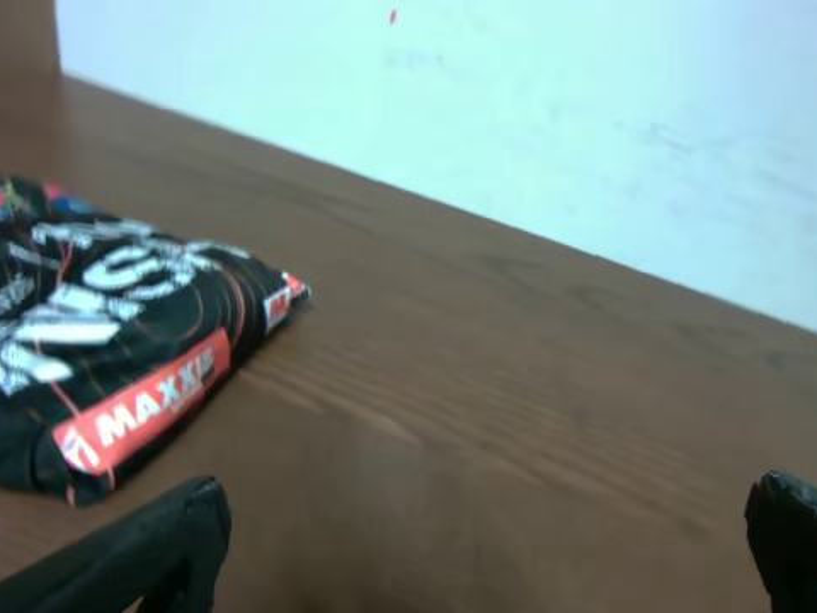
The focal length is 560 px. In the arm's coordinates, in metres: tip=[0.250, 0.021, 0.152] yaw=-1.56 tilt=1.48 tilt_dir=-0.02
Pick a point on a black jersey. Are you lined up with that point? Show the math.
Black jersey: at (106, 315)
Where the gripper would land, going straight down: below the image
Error right in the image ≈ -0.158 m
Error up in the image ≈ 0.162 m
Image right, in the arm's axes = (cos(yaw), sin(yaw)) = (cos(-1.56), sin(-1.56)) = (0.011, -1.000)
Image up, in the arm's axes = (-sin(yaw), cos(yaw)) = (1.000, 0.011)
Move = error right * image right + error up * image up = -0.158 * (0.011, -1.000) + 0.162 * (1.000, 0.011) = (0.160, 0.160) m
Target = tip + move = (0.250, 0.021) + (0.160, 0.160) = (0.410, 0.181) m
Distance to move = sqrt(0.160^2 + 0.160^2) = 0.226 m
Lined up (within 0.02 m)? 0.226 >= 0.02, so no
